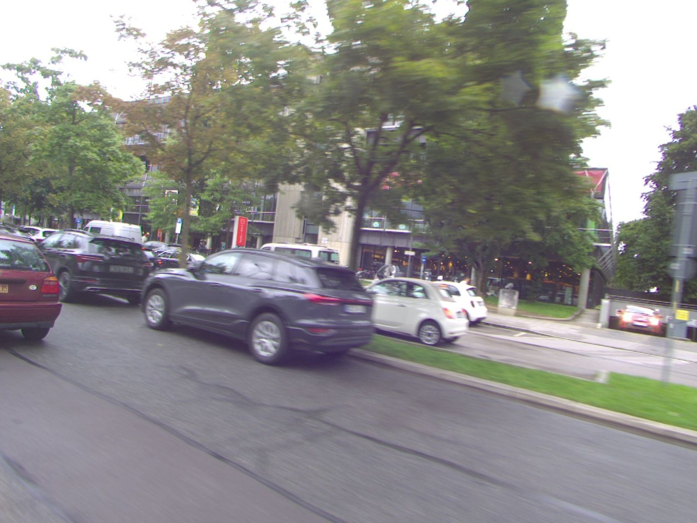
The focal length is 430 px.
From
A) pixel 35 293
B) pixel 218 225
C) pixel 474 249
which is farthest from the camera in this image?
pixel 218 225

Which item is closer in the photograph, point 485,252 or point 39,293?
point 39,293

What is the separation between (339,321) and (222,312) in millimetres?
2029

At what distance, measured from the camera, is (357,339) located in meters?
6.69

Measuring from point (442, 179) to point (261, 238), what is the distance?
3974 cm

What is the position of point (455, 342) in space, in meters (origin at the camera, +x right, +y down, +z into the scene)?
(2.78, 2.03, 11.00)

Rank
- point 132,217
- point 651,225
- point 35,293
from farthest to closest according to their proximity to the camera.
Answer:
point 132,217 > point 651,225 > point 35,293

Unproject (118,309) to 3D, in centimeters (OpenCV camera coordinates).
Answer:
(-513, 105, 993)

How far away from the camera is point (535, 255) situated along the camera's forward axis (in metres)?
25.0

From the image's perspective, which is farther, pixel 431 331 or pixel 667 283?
pixel 667 283

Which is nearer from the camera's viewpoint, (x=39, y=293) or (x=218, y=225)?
(x=39, y=293)

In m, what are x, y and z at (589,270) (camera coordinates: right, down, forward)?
(16.86, 0.62, 29.09)

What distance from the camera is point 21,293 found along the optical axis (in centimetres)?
503

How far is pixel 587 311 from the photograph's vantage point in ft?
86.5

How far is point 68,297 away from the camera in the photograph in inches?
218

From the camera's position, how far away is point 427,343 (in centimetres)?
988

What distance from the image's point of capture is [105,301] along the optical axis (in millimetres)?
11014

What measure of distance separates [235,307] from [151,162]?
843 centimetres

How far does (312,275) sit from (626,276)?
84.3m

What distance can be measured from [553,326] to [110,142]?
18.4 meters

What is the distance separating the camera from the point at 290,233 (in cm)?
4187

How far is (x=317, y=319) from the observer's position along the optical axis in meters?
6.16

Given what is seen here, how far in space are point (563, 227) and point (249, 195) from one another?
80.2 feet
